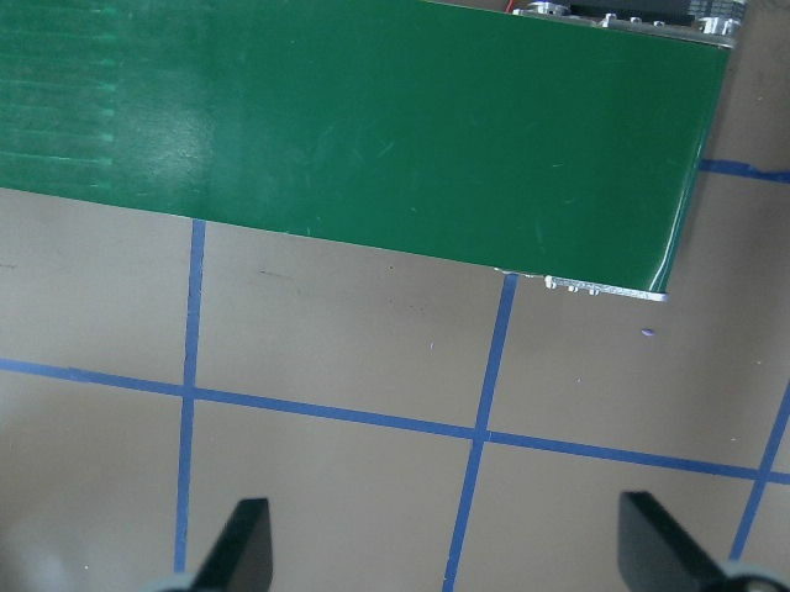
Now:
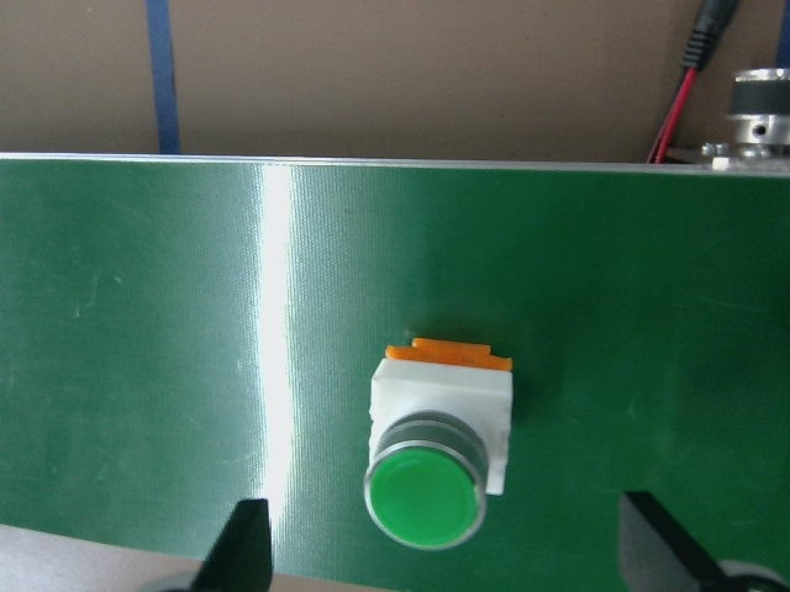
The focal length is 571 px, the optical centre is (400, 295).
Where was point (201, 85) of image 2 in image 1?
out of view
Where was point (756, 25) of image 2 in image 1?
out of view
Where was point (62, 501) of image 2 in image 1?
[131, 184]
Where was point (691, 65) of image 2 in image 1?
out of view
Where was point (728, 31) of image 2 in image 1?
out of view
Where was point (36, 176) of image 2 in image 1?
out of view
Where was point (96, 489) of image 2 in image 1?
[157, 176]
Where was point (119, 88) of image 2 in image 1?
out of view
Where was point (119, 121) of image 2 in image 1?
out of view
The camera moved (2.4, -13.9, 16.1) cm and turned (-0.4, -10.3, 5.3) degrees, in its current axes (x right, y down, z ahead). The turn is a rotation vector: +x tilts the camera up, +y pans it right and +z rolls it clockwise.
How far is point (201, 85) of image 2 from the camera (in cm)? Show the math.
In image 1: out of view, so can't triangulate
Depth: about 23.9 cm
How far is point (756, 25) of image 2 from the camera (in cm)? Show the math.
In image 1: out of view, so can't triangulate
Depth: about 19.4 cm
